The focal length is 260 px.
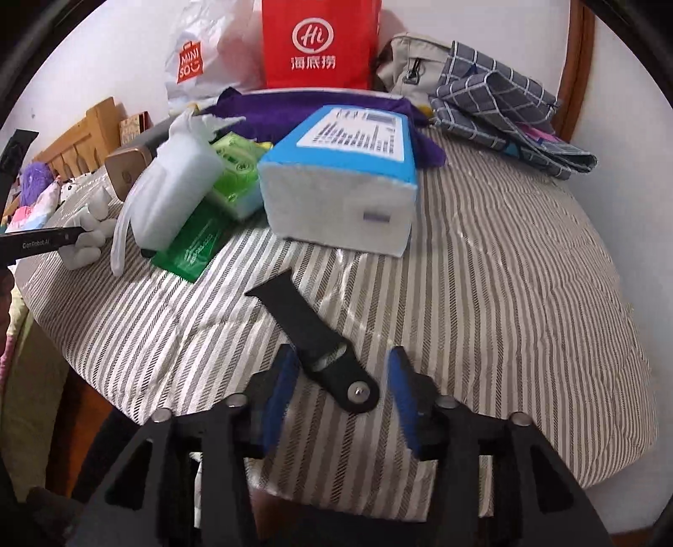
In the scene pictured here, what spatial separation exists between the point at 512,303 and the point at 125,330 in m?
0.261

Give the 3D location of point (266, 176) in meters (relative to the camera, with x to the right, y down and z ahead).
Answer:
(-0.042, -0.061, 0.131)

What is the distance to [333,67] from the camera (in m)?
0.381

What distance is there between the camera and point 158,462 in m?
0.043

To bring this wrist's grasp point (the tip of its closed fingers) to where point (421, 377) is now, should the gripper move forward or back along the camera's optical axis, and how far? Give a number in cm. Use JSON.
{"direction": "back", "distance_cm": 3.7}

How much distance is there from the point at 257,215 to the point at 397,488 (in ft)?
0.652

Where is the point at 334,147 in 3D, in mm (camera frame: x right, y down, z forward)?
(-5, -80, 135)

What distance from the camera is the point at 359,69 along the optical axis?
14.90 inches

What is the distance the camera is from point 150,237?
140 millimetres

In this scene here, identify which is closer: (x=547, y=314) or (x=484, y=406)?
(x=484, y=406)

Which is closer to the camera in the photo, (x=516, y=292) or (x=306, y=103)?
(x=516, y=292)

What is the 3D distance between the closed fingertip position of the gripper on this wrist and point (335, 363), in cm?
0.7

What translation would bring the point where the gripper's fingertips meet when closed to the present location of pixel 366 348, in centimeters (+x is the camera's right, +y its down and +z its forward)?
(1.1, -0.4, 0.2)

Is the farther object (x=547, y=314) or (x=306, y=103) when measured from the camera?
(x=306, y=103)

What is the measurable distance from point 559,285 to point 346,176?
0.195 metres

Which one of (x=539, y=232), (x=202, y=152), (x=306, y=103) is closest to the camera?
(x=202, y=152)

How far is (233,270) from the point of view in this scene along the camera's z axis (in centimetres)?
15.6

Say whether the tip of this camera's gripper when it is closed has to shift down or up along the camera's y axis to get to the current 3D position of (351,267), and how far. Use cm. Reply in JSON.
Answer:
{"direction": "up", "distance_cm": 4.8}

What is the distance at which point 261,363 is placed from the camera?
0.402 feet

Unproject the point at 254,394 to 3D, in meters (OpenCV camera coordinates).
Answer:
(-0.031, 0.037, 0.081)

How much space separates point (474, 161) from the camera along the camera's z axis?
29.2 centimetres

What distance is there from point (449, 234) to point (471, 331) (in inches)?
3.30

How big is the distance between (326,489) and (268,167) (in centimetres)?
16.2

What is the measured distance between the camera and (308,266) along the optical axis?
0.528 ft

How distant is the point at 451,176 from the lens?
25.2 centimetres

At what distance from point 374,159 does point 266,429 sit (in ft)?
0.442

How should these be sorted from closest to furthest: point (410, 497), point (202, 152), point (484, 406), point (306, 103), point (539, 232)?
1. point (410, 497)
2. point (484, 406)
3. point (202, 152)
4. point (539, 232)
5. point (306, 103)
